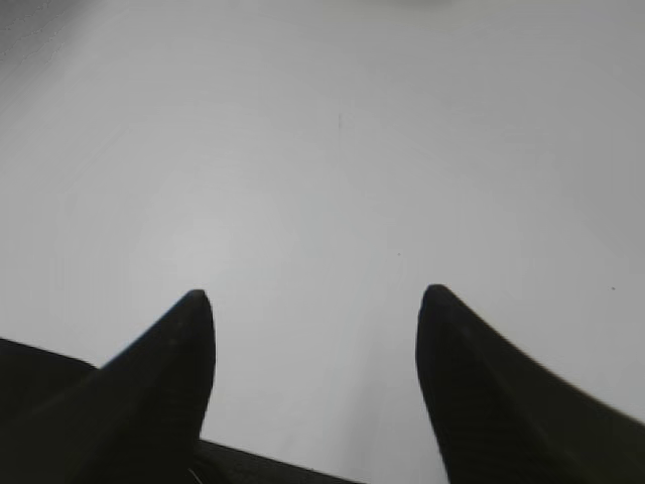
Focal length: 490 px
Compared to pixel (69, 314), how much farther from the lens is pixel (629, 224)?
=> 4.7 cm
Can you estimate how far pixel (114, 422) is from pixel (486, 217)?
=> 32.0 cm
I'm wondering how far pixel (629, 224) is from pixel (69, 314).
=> 38.4 cm
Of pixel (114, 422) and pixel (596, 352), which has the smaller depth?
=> pixel (114, 422)
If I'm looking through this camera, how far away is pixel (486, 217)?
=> 35.3 cm
